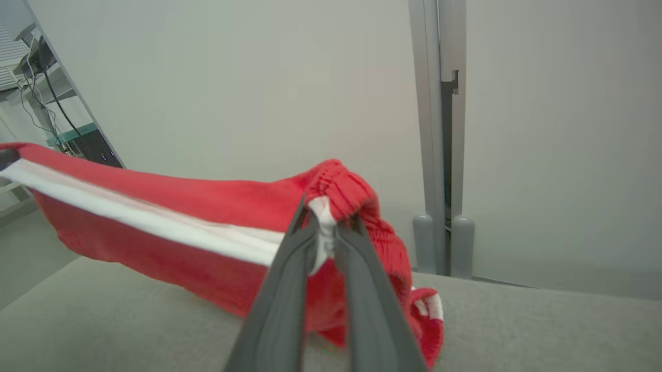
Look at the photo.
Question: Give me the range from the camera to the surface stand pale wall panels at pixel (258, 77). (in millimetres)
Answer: 487 millimetres.

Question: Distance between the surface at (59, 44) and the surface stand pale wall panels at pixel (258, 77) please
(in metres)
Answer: 0.682 metres.

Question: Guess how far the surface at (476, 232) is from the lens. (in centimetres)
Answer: 48.3 centimetres.

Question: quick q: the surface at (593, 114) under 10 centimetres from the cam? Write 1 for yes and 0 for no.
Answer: 0

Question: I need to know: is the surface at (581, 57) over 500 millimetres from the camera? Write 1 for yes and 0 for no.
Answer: 0

